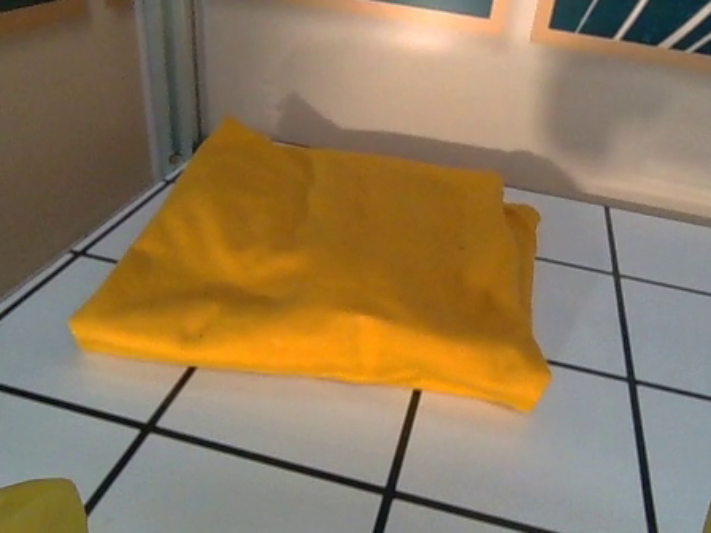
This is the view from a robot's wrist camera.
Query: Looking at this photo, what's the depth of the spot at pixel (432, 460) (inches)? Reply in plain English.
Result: 9.8 inches, roughly.
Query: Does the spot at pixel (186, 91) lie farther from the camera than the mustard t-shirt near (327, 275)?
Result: yes
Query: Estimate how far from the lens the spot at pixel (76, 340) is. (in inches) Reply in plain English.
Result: Depth: 11.0 inches.
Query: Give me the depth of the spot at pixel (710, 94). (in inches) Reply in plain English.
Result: About 16.6 inches.
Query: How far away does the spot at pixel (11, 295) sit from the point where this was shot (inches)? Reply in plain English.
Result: The spot at pixel (11, 295) sits about 12.6 inches away.
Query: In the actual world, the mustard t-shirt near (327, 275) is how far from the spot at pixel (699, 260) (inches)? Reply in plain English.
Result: Best guess: 10.4 inches.
